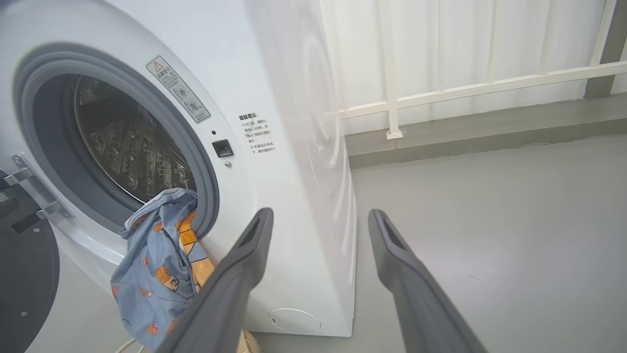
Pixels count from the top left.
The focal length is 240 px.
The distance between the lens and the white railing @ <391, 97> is 0.988 m.
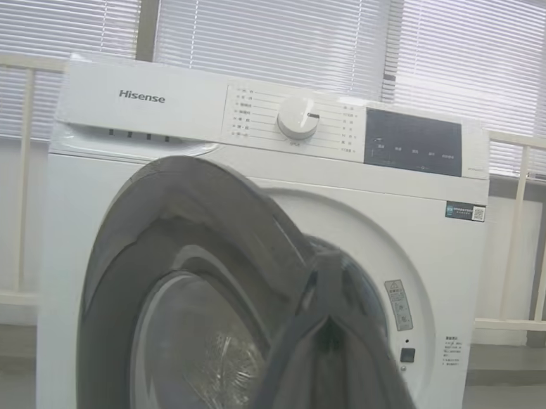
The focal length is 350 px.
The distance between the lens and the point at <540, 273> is 1.278 m.
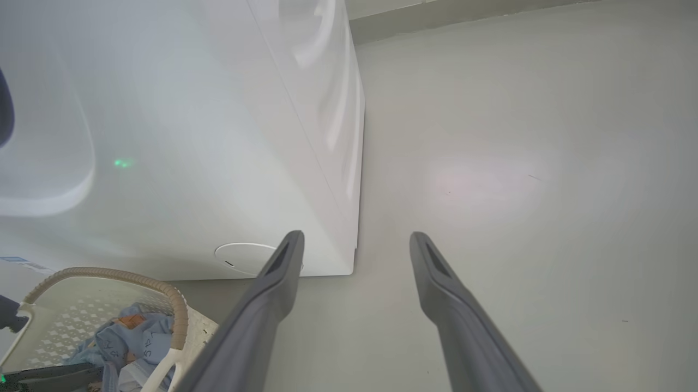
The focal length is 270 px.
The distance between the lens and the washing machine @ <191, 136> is 0.169 m.
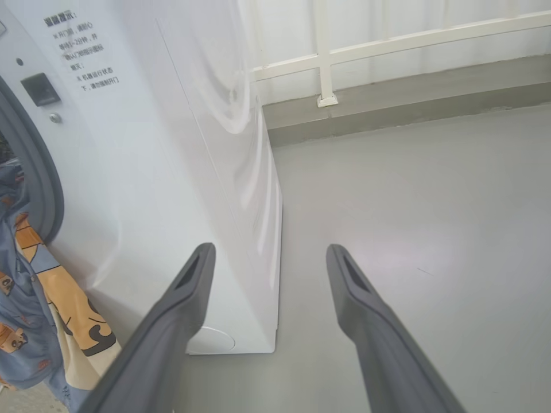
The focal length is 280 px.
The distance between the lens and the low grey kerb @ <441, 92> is 0.955 m.
